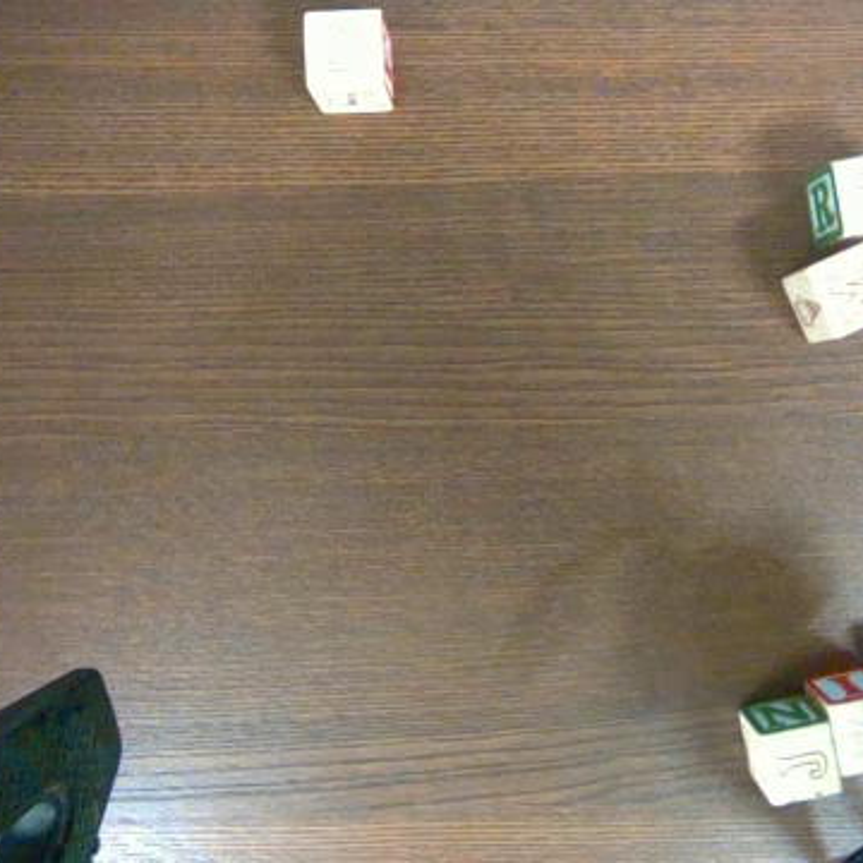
Input: how much distance between gripper fingers and the pale block at (x=849, y=693)
Reply in plain English.
Output: Distance from the fingertips to the pale block at (x=849, y=693): 27.9 cm.
Input: how much distance between gripper fingers and the K-and-pineapple block at (x=792, y=756)
Reply in plain English.
Output: Distance from the fingertips to the K-and-pineapple block at (x=792, y=756): 26.4 cm.
Input: how much distance between gripper fingers and the cube at (x=348, y=51)
Tell me briefly.
Output: Distance from the fingertips to the cube at (x=348, y=51): 28.2 cm.
